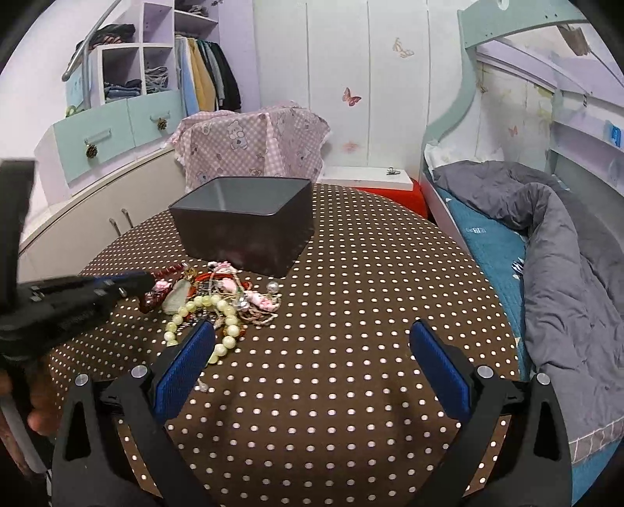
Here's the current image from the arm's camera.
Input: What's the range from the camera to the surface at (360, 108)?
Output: 130.6 cm, roughly.
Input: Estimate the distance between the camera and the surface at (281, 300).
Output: 20.5 cm, roughly.
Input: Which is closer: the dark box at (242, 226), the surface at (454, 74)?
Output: The dark box at (242, 226), it seems.
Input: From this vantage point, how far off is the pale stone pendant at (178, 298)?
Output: Estimated at 19.8 cm.
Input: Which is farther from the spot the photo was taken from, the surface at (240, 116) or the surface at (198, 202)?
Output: It would be the surface at (240, 116).
